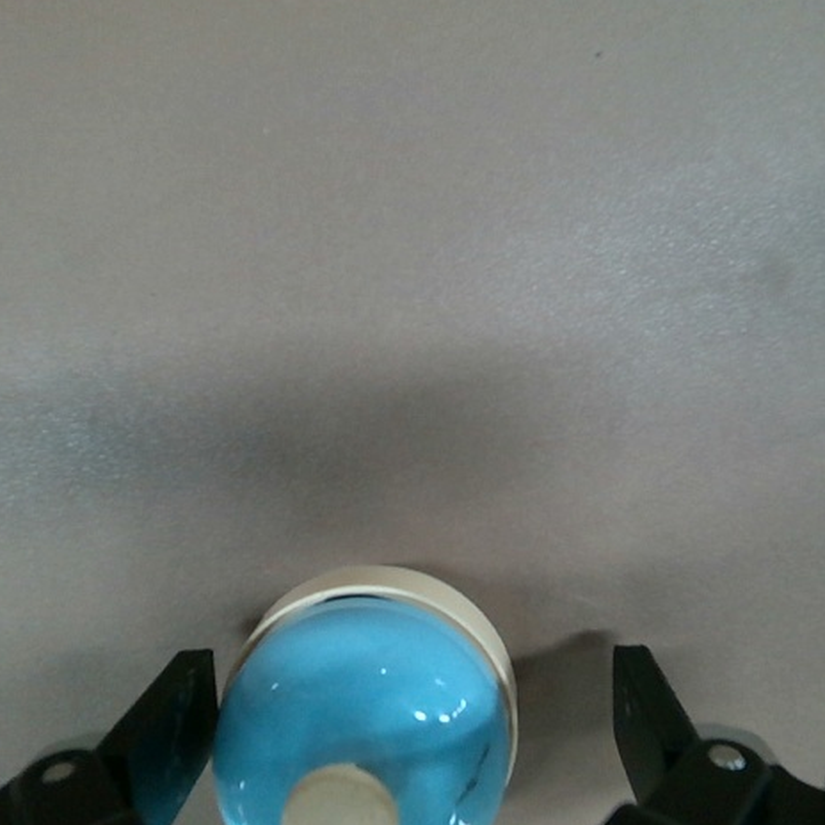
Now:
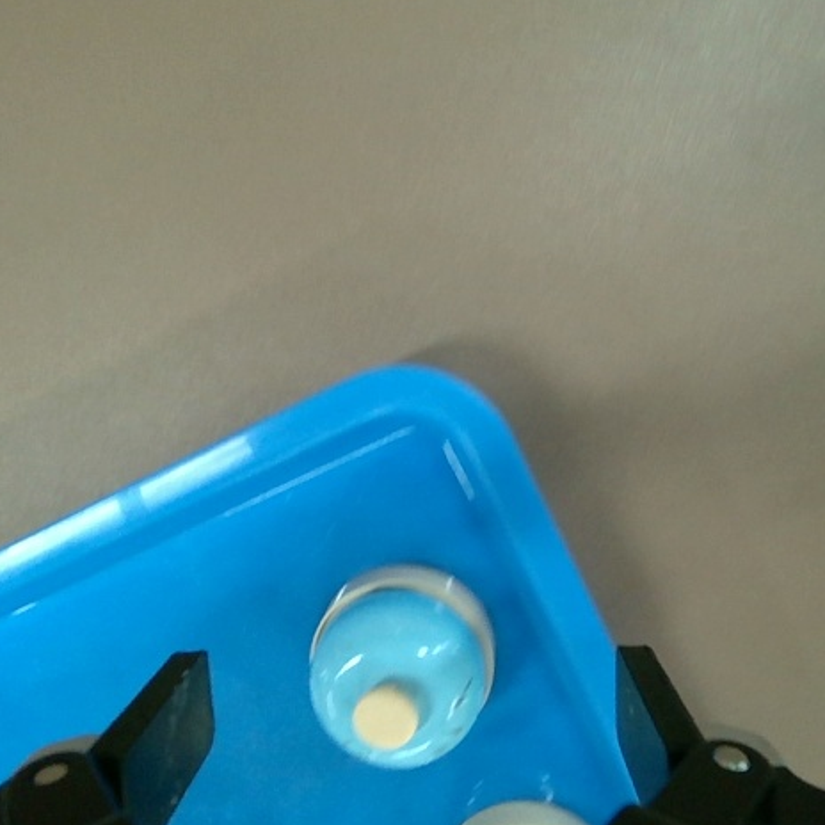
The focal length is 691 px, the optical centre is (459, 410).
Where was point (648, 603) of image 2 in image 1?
out of view
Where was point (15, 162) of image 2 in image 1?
out of view
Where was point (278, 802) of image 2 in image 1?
out of view
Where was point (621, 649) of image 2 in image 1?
on the gripper
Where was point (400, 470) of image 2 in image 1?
out of view
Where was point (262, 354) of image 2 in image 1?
out of view
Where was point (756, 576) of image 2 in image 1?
out of view
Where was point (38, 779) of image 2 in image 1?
on the gripper
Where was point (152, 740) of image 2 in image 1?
on the gripper
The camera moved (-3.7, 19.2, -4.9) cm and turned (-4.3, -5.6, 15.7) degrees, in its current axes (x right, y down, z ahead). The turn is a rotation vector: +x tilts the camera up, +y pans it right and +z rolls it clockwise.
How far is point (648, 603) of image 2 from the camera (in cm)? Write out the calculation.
Same point in image 1: out of view, so can't triangulate
Depth ≈ 24.3 cm
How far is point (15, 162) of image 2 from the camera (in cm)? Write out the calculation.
Same point in image 1: out of view, so can't triangulate
Depth ≈ 23.6 cm
